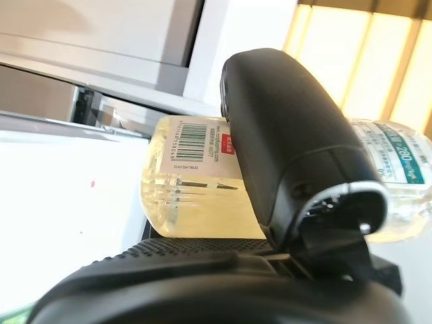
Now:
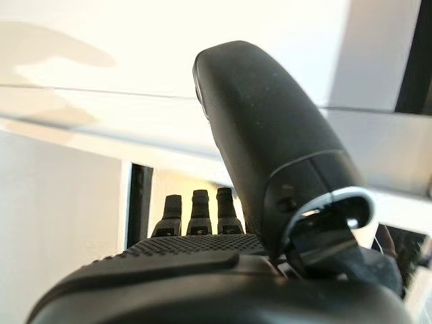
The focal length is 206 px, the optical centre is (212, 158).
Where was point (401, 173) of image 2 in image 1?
[191, 70]
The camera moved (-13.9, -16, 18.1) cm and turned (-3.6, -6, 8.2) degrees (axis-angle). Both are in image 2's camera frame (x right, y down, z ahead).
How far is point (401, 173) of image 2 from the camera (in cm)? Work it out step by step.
Same point in image 1: (191, 70)
Lens distortion: small
With the camera's turn undone = (191, 70) rotated by (3.6, 6, -8.2) degrees = (199, 58)
Parallax in x = 199 - 401 = -202 px
Pixels from centre = 199 - 212 = -13 px
Depth = (focal length * move right - pixels from centre * move ahead) / parallax = (206 * (-13.9) - (-13) * 18.1) / (-202) = (-2863.4 - (-235.3)) / (-202) = -2628.1 / (-202) = 13.0 cm
